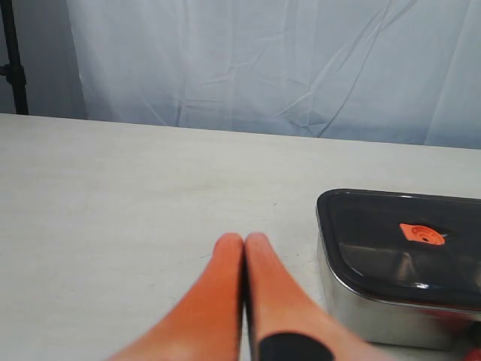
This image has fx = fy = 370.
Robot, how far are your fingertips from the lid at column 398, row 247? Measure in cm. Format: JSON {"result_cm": 24.4}
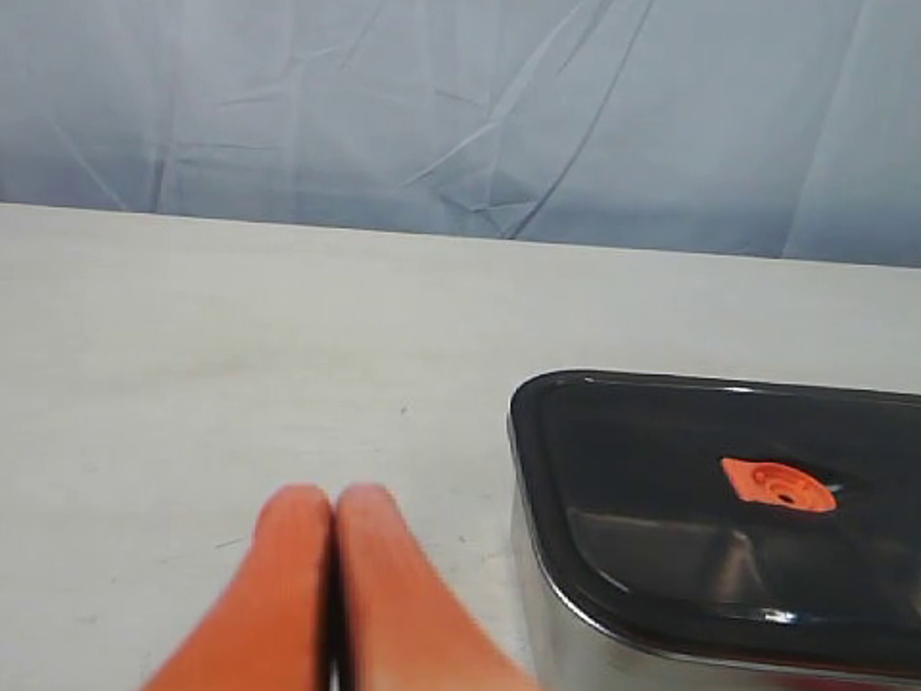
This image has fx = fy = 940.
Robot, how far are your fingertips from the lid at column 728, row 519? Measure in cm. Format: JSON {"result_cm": 24.6}
